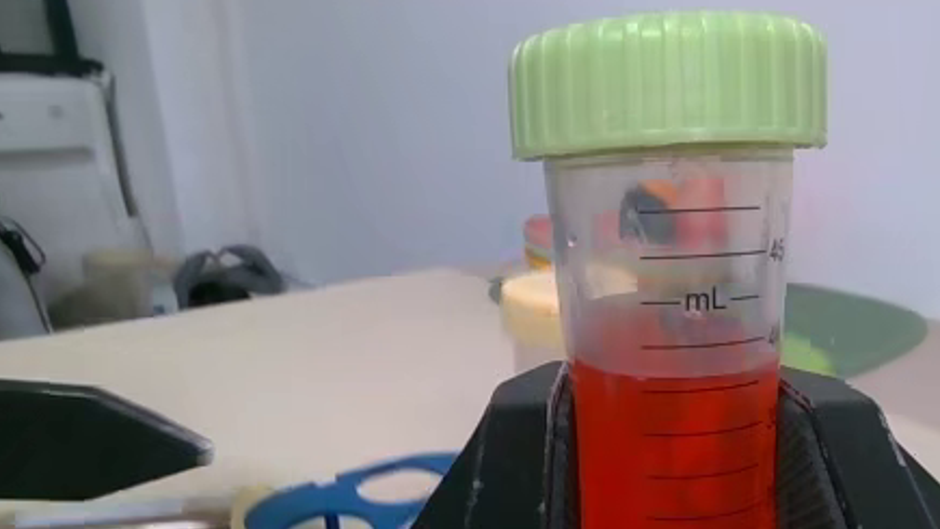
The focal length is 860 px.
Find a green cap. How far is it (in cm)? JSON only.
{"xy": [658, 78], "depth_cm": 7.4}
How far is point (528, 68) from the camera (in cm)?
8.0
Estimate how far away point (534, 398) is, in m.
0.089
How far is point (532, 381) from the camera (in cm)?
9.6
